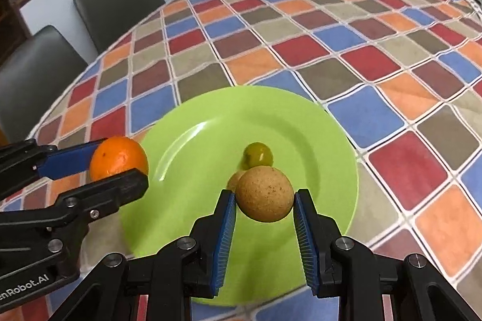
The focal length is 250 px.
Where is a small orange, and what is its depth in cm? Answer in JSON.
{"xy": [120, 154], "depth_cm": 12.8}
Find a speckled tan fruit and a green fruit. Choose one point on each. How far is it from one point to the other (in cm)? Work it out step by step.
Speckled tan fruit: pixel (264, 192), depth ~ 11.2 cm
Green fruit: pixel (257, 154), depth ~ 20.8 cm
Gap across the image ~ 1.0 cm
Depth gap = 20.8 - 11.2 = 9.6 cm
Straight-line distance = sqrt(gap across the image**2 + depth gap**2) = sqrt(1.0**2 + 9.6**2) = 9.7 cm
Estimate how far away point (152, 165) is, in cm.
23.3
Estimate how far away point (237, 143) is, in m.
0.248
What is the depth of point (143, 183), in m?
0.126
